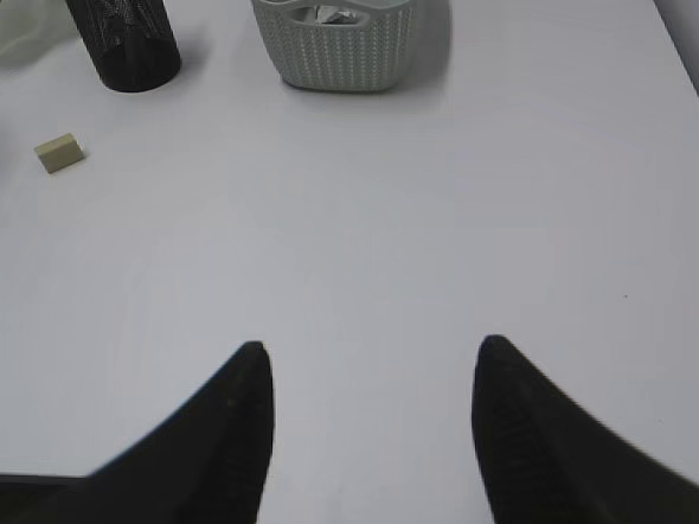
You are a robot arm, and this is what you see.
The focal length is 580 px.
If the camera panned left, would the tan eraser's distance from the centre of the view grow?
no

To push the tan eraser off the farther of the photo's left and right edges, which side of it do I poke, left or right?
left

